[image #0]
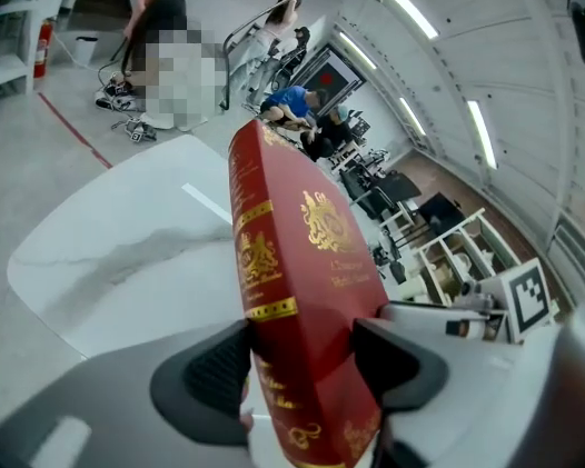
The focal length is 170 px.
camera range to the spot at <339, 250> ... 0.14 m.
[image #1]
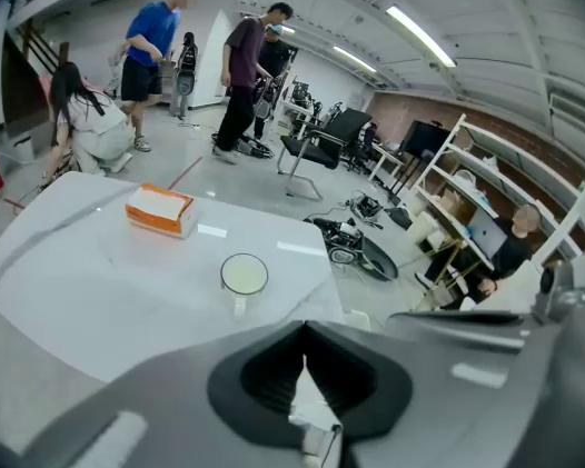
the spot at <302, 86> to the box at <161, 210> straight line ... 3.15 m.
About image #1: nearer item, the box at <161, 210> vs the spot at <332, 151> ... The box at <161, 210>.
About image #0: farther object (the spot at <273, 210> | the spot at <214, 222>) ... The spot at <214, 222>.
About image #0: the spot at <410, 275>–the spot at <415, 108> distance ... 4.23 m.
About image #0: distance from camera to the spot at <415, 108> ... 3.14 m.
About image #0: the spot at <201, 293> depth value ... 0.23 m.
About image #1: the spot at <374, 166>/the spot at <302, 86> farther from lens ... The spot at <374, 166>.
